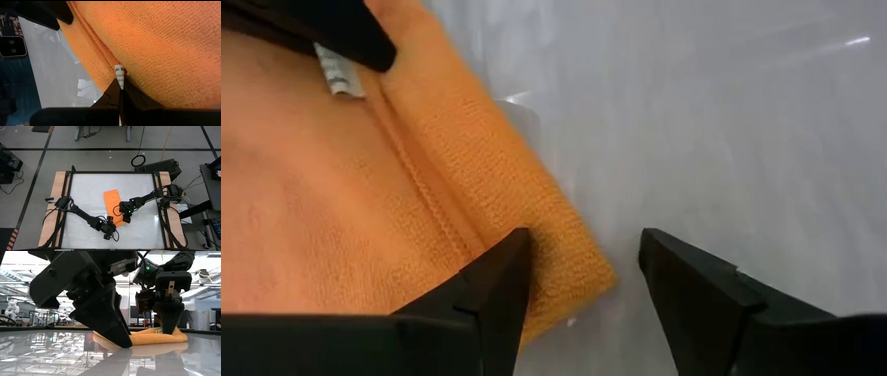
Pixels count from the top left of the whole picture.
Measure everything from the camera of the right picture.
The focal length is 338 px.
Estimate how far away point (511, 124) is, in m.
0.120
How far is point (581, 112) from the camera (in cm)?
12.2
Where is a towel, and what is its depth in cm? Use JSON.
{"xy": [347, 210], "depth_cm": 12.2}
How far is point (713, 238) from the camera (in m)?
0.105
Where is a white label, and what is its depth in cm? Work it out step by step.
Position in the image: (338, 75)
Opposite edges: (324, 75), (353, 64)
Apparent span = sqrt((353 - 324)^2 + (75 - 64)^2) = 31 px
True span ≈ 1.1 cm
Distance = focal length * true span / apparent span = 338 * 1.1 / 31 = 12.0 cm
